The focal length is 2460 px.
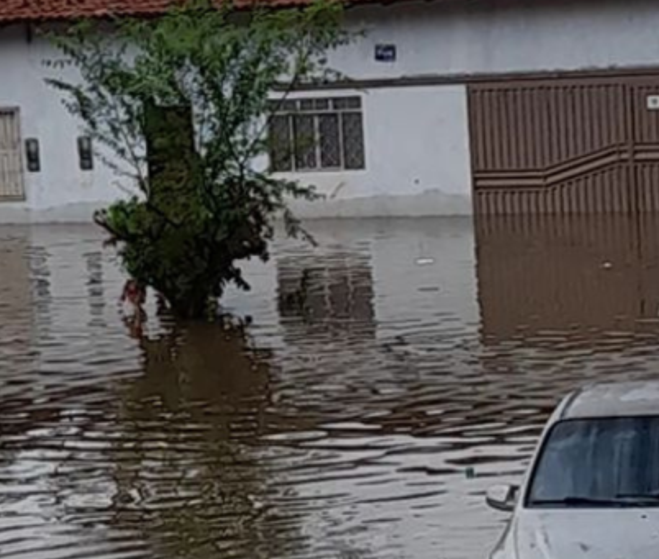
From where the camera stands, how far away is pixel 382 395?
858 inches

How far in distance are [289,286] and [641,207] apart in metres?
9.22

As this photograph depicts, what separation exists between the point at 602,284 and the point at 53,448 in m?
11.1

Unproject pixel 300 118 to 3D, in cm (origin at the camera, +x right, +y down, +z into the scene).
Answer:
(-49, -273, 4197)

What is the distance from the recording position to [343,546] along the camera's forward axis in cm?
1557

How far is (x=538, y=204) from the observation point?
39.9 metres

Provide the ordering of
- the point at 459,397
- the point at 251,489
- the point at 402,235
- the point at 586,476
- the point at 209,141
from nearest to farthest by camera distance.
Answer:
the point at 586,476, the point at 251,489, the point at 459,397, the point at 209,141, the point at 402,235

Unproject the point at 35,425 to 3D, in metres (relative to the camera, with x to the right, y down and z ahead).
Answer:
(-2.53, 1.26, 21.25)

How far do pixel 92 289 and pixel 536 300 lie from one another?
691 cm

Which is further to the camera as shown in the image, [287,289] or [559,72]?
[559,72]

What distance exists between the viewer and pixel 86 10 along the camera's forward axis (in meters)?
43.0

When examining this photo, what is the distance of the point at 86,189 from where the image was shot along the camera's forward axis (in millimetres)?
43626

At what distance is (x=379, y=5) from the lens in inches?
1606

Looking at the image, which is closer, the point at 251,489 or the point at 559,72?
the point at 251,489

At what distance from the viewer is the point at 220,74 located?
27.1 meters

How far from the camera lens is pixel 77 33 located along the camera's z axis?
92.1ft

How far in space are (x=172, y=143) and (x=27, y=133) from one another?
1781cm

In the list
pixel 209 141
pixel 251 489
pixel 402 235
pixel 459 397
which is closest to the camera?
pixel 251 489

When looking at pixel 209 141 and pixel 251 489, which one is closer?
pixel 251 489

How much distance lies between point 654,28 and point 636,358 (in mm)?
16662

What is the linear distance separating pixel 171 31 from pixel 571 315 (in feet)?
17.7

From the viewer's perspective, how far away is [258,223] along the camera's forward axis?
89.7 feet

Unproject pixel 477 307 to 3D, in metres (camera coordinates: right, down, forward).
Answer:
(1.70, 0.32, 28.22)
